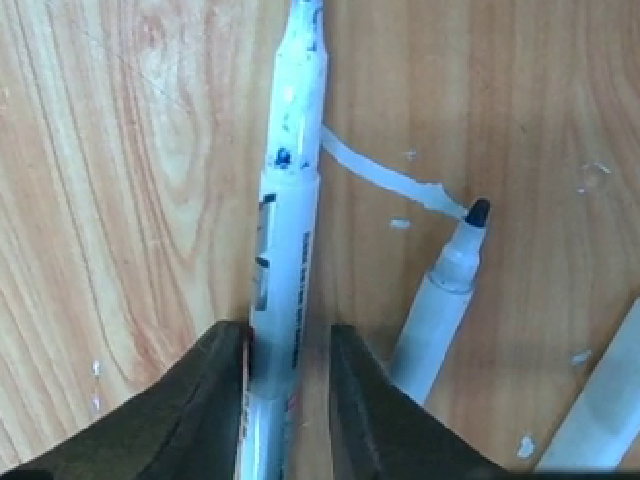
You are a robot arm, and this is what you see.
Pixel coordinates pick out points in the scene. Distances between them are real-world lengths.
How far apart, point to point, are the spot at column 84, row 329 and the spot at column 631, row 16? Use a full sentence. In the real scene, the spot at column 84, row 329 and the spot at column 631, row 16 are separated by 11.7 cm, point to point.
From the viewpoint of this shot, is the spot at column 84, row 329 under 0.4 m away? Yes.
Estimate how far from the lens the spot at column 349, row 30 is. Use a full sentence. The camera sees the spot at column 349, row 30 at a depth of 11.8 cm.
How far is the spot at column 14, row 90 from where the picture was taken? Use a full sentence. Along the camera's viewing axis, the spot at column 14, row 90 is 13.0 cm out.
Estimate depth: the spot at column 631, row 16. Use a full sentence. From the lens, the spot at column 631, row 16 is about 11.2 cm away.
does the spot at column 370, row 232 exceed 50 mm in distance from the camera Yes.
